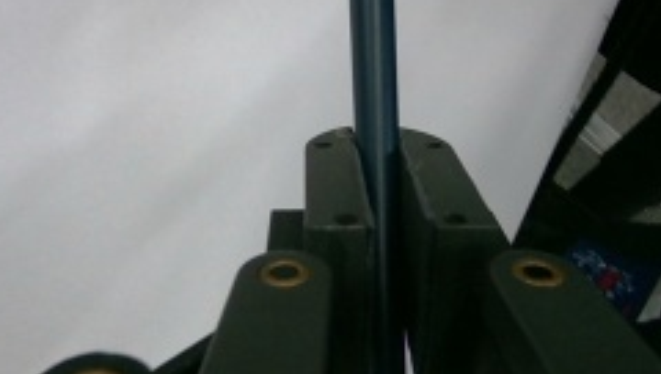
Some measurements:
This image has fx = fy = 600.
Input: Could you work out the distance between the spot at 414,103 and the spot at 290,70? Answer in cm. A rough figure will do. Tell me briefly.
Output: The distance separating the spot at 414,103 and the spot at 290,70 is roughly 5 cm.
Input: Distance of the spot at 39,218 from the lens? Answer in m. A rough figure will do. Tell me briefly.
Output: The distance between the lens and the spot at 39,218 is 0.16 m.
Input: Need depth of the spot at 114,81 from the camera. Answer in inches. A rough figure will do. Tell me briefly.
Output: The spot at 114,81 sits 7 in from the camera.
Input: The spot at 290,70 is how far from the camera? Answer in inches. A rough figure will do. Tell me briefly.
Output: Relative to the camera, the spot at 290,70 sits at a depth of 8 in.
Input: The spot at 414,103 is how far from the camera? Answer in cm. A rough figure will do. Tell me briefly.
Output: The distance between the lens and the spot at 414,103 is 23 cm.
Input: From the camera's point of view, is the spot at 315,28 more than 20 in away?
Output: No
